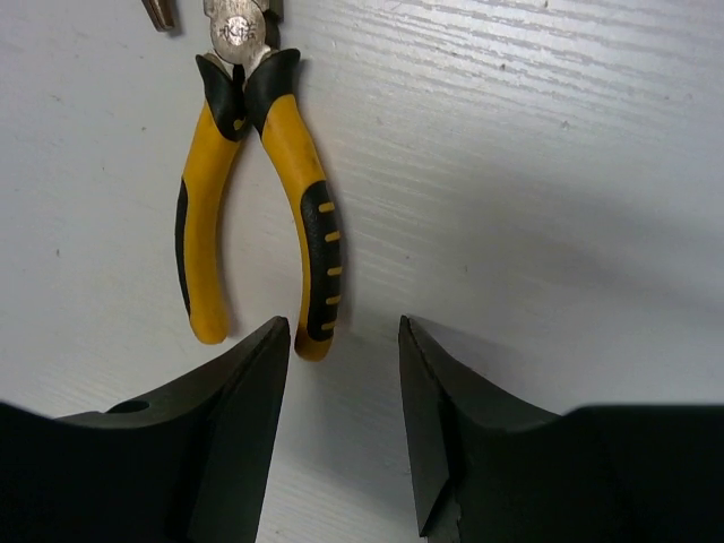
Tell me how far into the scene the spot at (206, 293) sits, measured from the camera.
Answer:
15.4 cm
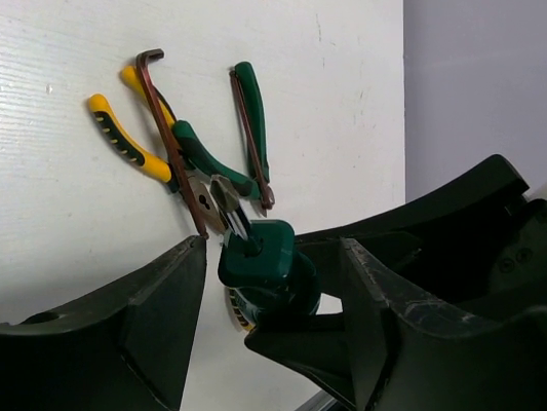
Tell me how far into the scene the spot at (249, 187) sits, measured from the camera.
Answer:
39.2 cm
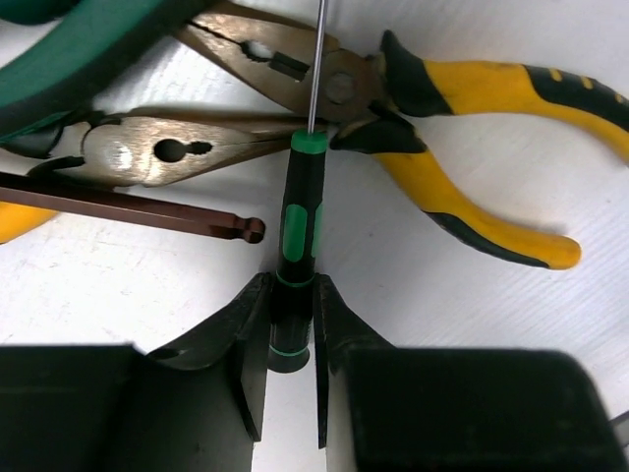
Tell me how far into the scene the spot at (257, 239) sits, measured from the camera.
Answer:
11.8 cm
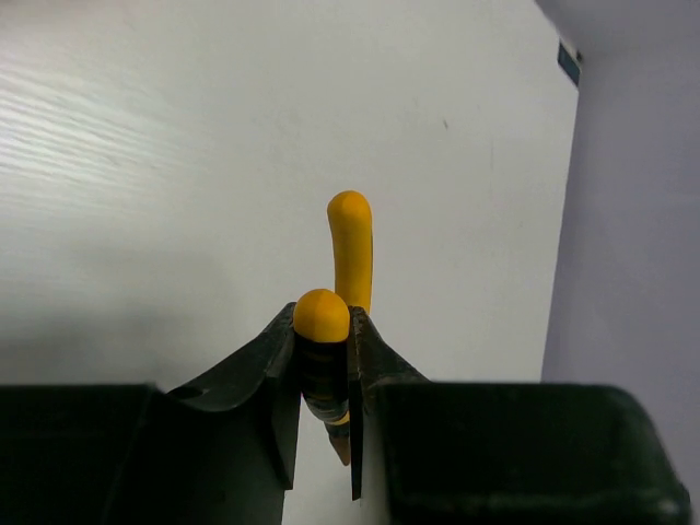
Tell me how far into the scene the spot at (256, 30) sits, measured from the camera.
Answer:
27.9 cm
